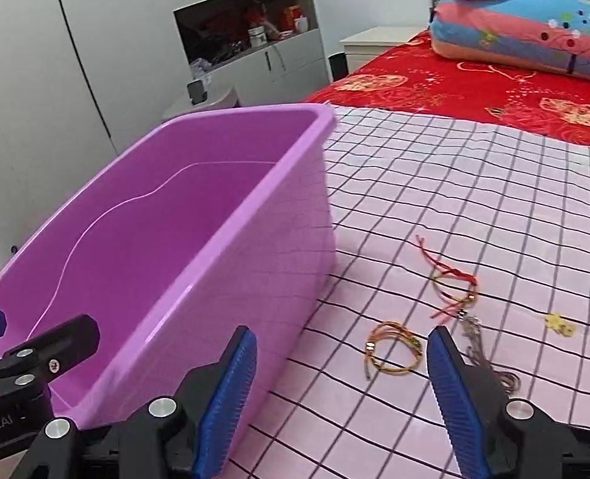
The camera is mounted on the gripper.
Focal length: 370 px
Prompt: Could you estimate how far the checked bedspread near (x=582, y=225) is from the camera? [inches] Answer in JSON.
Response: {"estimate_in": 15.3}

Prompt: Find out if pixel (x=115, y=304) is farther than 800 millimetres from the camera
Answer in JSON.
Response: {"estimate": false}

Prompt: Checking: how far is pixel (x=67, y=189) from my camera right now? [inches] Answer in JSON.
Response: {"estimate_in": 53.7}

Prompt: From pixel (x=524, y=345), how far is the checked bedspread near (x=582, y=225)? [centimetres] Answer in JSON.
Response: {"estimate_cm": 22.3}

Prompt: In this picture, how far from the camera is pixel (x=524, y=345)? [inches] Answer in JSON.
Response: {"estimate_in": 11.8}

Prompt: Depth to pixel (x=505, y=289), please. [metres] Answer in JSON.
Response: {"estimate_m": 0.352}

